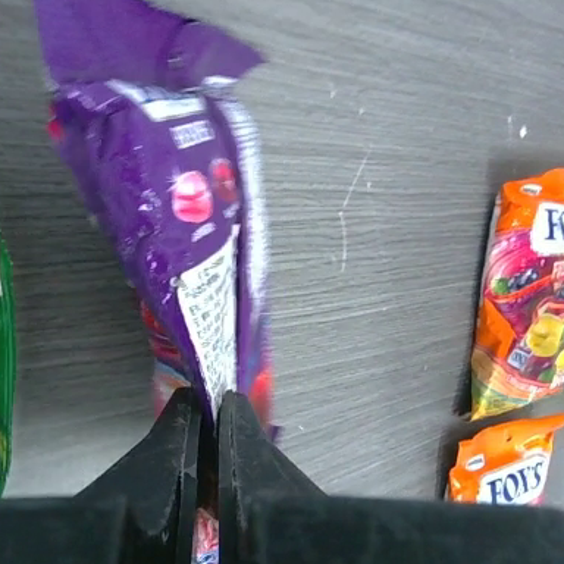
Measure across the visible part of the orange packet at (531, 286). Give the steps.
Real size: about 15.8 cm
Endpoints: (497, 413), (563, 169)
Apparent size = sqrt((563 - 497)^2 + (413 - 169)^2) = 253 px
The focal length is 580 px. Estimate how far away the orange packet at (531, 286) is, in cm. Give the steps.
Depth = focal length * real size / apparent size = 580 * 15.8 / 253 = 36.2 cm
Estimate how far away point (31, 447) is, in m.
0.202
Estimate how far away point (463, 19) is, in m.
0.304
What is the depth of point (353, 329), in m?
0.297
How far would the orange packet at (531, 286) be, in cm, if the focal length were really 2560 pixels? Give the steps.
Depth = focal length * real size / apparent size = 2560 * 15.8 / 253 = 159.9 cm
